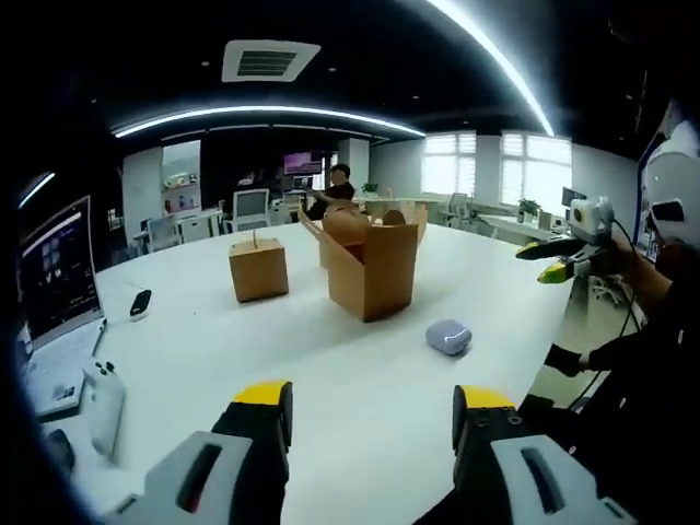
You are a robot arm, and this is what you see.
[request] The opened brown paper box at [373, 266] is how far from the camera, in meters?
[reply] 0.284 meters
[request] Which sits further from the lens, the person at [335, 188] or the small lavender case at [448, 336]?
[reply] The person
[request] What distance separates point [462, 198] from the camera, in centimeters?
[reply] 445.9 centimeters
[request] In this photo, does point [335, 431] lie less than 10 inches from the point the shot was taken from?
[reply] Yes
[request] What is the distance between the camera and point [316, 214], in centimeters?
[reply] 262.6 centimeters
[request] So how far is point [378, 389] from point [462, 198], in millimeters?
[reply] 5071 millimeters
